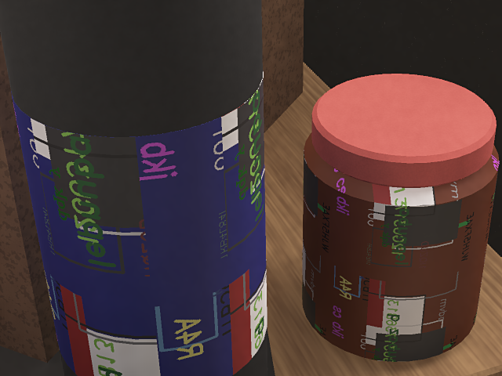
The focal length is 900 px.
How wide does the hand have to open to take the jar near (397, 215)?
Answer: 8.1 centimeters
Along the viewing direction, how far away is the jar near (397, 215)?
Answer: 36.4 centimeters
How long is the jar near (397, 215) in actual size?
Answer: 13.0 centimeters
